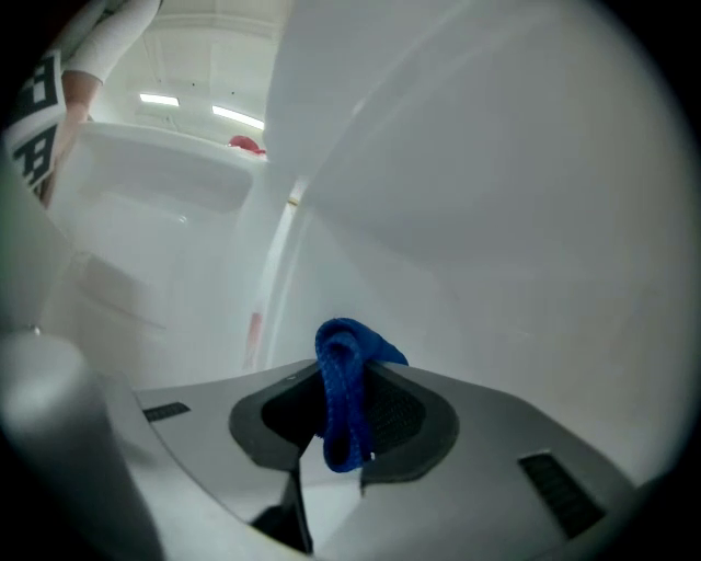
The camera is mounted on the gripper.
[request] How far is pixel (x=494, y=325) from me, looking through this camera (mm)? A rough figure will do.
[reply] about 113 millimeters
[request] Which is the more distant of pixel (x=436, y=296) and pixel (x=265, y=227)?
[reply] pixel (x=436, y=296)
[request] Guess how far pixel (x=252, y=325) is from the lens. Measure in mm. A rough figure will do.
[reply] about 111 millimeters
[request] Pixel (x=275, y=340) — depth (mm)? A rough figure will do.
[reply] about 107 millimeters
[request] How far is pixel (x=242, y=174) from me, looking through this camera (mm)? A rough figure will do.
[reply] about 110 millimeters
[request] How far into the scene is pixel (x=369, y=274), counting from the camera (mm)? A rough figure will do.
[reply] about 136 millimeters
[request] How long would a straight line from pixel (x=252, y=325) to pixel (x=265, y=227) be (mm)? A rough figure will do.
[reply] about 77 millimeters
